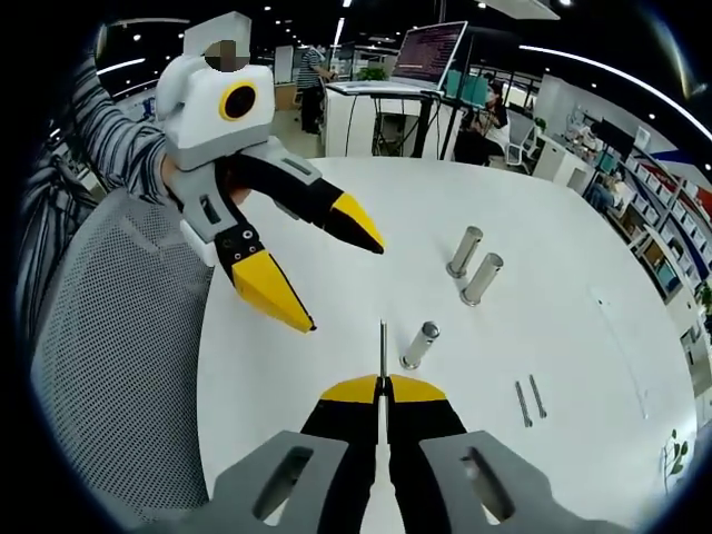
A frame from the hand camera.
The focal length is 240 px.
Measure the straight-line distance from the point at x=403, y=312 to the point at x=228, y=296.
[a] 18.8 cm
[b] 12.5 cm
a
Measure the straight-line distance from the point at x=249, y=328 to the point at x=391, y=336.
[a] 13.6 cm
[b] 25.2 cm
a
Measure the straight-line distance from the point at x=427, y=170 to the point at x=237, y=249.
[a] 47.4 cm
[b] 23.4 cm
a
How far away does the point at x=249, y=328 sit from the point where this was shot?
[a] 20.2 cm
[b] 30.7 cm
a
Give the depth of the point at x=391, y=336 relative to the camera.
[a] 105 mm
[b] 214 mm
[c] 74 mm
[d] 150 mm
b
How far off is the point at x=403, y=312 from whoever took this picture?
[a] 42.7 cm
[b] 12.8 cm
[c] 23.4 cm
c
